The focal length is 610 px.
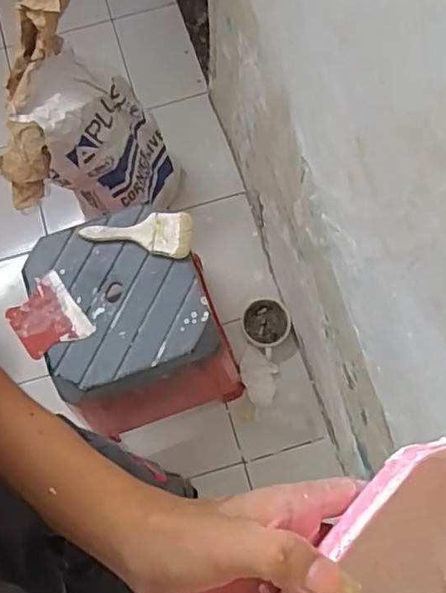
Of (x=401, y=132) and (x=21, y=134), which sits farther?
(x=21, y=134)

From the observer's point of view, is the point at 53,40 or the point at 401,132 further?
the point at 53,40

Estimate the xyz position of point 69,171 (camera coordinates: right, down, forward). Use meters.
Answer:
(-0.301, -0.245, 1.169)

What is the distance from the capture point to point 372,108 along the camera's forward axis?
607 mm

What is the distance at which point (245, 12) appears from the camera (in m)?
1.01

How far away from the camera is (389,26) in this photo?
522 millimetres

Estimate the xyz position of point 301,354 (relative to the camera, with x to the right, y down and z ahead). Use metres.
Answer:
(0.174, 0.129, 1.394)

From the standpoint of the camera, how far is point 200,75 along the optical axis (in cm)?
160.8

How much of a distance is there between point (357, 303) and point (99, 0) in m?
1.29

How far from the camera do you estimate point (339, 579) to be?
0.884ft

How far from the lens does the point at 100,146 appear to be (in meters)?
1.18

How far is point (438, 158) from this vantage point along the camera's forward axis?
492mm

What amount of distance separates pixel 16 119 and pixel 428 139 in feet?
2.62

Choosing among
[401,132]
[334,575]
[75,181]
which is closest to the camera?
[334,575]

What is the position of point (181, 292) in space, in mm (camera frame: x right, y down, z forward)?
(-66, -7, 964)

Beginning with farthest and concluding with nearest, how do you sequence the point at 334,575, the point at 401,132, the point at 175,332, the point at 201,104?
1. the point at 201,104
2. the point at 175,332
3. the point at 401,132
4. the point at 334,575

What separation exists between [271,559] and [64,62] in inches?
40.43

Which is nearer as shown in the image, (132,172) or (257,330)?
(132,172)

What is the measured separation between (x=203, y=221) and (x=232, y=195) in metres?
0.10

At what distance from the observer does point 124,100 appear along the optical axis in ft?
3.93

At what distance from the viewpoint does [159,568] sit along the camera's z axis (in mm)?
308

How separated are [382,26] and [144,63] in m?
1.24

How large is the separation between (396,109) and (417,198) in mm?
84
